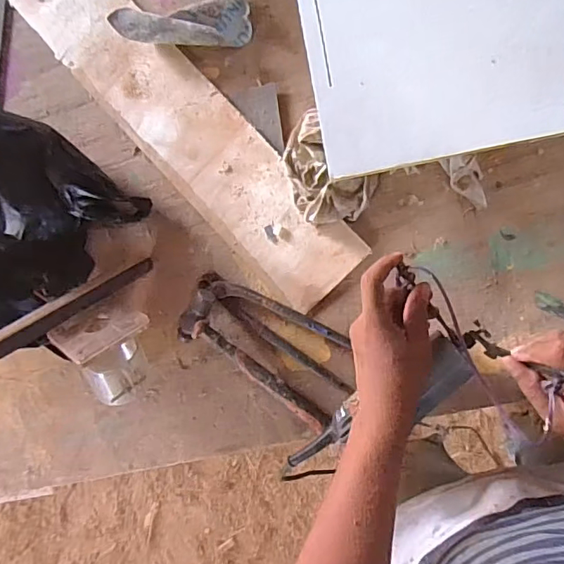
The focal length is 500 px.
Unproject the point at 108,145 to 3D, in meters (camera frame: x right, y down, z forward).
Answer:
(-0.224, -0.179, 0.675)

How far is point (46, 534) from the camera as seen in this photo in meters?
1.612

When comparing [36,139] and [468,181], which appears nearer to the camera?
[468,181]

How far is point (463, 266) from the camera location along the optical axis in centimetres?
56.6

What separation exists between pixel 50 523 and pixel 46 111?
139.7cm

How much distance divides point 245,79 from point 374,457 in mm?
462

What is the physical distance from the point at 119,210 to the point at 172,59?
201 mm

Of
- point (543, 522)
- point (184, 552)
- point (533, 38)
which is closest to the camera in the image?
point (543, 522)

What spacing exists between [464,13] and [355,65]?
0.117 metres

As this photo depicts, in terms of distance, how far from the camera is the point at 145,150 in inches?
25.93

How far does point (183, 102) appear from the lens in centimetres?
63.8

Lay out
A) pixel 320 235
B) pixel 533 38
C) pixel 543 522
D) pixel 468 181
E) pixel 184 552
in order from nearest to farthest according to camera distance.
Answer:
pixel 543 522
pixel 533 38
pixel 468 181
pixel 320 235
pixel 184 552

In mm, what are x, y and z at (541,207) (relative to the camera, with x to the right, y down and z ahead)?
(292, -84, 538)

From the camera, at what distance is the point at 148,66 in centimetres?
64.7

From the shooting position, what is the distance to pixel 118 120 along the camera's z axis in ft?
2.192

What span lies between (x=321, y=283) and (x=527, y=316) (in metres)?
0.241

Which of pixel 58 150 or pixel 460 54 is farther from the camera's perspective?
pixel 58 150

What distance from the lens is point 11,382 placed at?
72.6 cm

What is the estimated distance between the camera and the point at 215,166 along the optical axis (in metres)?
0.631

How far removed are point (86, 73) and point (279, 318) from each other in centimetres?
40.5

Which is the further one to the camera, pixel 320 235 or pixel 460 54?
pixel 320 235

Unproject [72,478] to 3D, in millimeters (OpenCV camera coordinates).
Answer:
(-286, 272, 717)

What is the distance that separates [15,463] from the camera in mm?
730
